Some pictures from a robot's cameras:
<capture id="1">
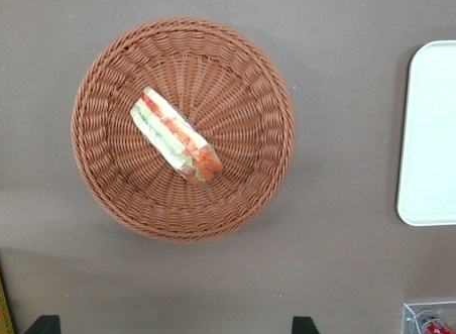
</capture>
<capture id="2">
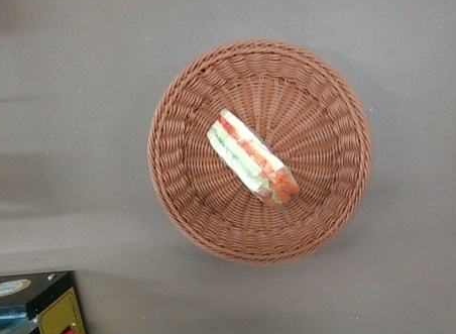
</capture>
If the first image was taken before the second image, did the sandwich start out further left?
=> Yes
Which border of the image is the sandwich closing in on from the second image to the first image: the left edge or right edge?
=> Left edge
